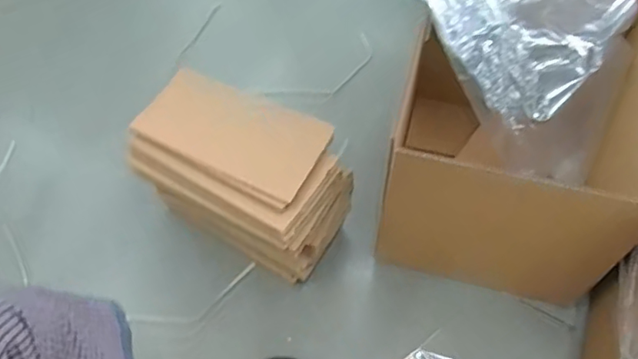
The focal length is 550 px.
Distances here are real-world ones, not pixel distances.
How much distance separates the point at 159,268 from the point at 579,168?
1.002 metres

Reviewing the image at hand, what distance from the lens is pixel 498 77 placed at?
0.812 meters

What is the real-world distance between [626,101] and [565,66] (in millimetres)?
97

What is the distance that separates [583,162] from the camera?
2.809 feet

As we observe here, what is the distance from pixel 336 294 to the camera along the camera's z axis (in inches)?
34.49

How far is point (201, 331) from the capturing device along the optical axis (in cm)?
85.5

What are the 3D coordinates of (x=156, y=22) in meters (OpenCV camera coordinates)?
(-0.507, -0.489, 1.703)

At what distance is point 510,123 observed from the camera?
0.823 metres

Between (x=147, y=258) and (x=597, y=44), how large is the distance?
1.130 meters

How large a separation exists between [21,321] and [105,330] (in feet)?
0.433

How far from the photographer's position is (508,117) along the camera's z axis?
821 millimetres

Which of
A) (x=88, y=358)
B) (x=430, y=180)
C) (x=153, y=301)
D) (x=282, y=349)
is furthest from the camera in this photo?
(x=153, y=301)

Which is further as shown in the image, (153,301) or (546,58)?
(153,301)

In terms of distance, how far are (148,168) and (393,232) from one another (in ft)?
1.236

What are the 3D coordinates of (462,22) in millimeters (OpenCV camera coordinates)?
(211, -231, 807)

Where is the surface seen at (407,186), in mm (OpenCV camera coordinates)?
(122, 10, 759)

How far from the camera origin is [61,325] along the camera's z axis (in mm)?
455

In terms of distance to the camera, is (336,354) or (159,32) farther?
(159,32)

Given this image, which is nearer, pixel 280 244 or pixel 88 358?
pixel 88 358

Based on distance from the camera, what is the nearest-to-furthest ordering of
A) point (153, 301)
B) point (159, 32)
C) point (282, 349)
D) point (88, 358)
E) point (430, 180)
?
point (88, 358)
point (430, 180)
point (282, 349)
point (153, 301)
point (159, 32)

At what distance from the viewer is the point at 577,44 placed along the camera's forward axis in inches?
31.41

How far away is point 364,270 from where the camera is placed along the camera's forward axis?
889mm

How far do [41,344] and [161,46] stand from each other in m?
1.470
